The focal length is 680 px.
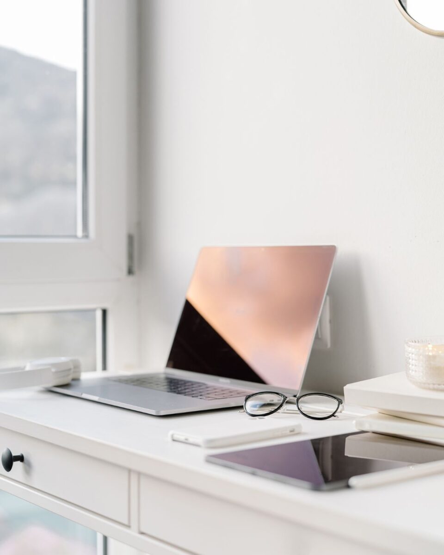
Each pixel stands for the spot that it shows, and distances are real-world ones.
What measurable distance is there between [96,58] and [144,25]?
6.5 inches

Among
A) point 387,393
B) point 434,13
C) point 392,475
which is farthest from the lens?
point 434,13

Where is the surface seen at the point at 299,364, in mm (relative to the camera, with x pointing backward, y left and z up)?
(-1157, -132, -147)

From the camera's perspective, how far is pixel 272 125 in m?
1.35

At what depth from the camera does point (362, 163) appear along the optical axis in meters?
1.18

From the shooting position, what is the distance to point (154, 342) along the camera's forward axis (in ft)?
5.43

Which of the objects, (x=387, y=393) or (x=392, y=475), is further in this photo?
(x=387, y=393)

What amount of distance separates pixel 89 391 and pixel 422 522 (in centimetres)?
71

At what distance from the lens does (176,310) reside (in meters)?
1.58

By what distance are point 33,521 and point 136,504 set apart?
2.32 feet

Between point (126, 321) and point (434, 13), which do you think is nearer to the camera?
point (434, 13)

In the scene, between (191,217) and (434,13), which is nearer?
(434,13)

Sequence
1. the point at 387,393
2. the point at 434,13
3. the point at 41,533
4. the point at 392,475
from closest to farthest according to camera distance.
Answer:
the point at 392,475 < the point at 387,393 < the point at 434,13 < the point at 41,533

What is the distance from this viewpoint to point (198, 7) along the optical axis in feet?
4.99

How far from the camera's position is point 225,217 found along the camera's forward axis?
1.46 metres

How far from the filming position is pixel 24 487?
3.35 feet

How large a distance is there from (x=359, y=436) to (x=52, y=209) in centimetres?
97

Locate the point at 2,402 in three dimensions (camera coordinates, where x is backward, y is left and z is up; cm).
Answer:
(-112, 36, -21)

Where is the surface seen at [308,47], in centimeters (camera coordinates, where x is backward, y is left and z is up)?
(-127, -16, 43)

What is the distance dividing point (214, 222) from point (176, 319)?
0.84 ft

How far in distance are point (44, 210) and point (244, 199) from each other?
0.48 meters

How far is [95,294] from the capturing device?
1605mm

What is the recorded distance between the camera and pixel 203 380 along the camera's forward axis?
1.31 meters
